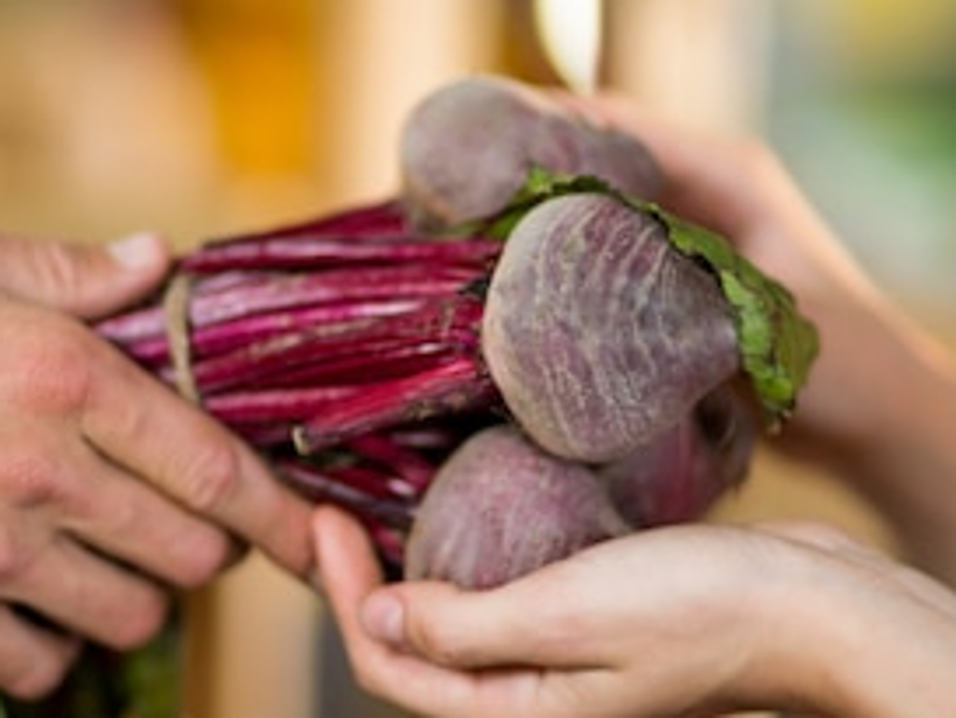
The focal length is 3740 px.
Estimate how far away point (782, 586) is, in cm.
82.6
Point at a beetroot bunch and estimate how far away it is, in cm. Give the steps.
Position in the image: (492, 344)
Opposite edges: (106, 330), (814, 351)
Size in pixels = √((814 - 106)² + (351 - 330)²) = 708 px
Real size ≈ 17.3 cm
Depth = focal length · real size / size in pixels = 3740 · 17.3 / 708 = 91.4 cm
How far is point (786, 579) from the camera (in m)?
0.827
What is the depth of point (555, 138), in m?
0.923
